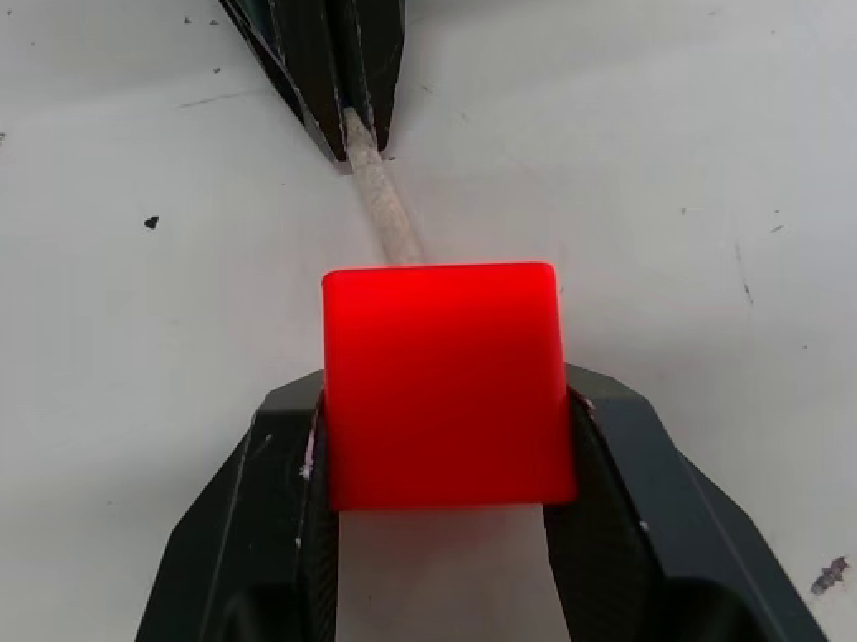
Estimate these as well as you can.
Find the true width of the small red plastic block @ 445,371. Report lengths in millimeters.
29 millimeters.
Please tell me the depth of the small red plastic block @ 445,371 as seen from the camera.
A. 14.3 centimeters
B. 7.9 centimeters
B. 7.9 centimeters
